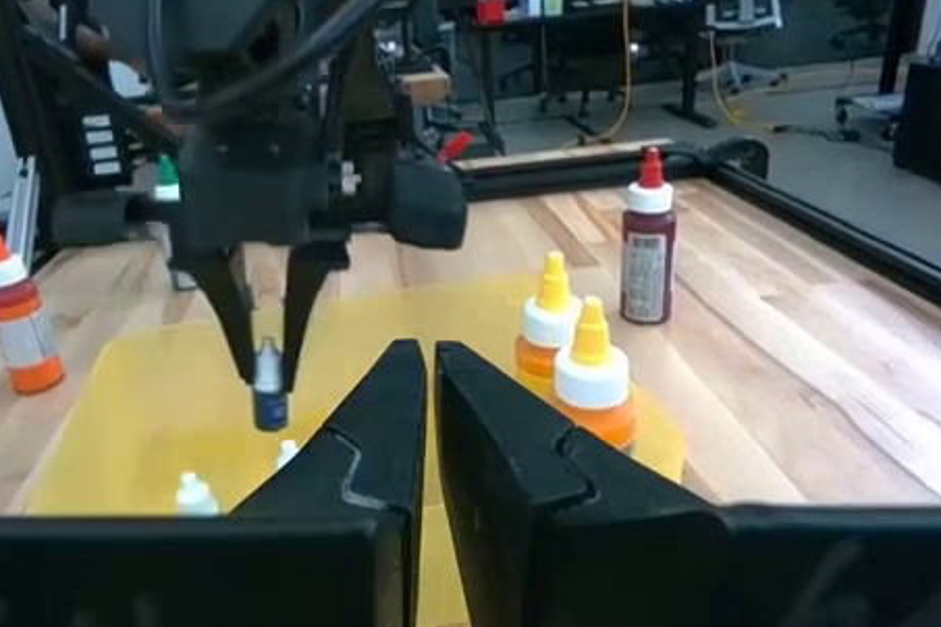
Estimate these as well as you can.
the depth move for the orange-topped bottle @ [551, 310] to reach the maroon-topped bottle @ [649, 216], relative to the camera, is farther
the depth move for the orange-tipped bottle @ [593, 372] to reach the maroon-topped bottle @ [649, 216], relative to the camera, is farther
Along the image's vertical axis, the orange-tipped bottle @ [593, 372] is displaced from the maroon-topped bottle @ [649, 216] in this direction: down.
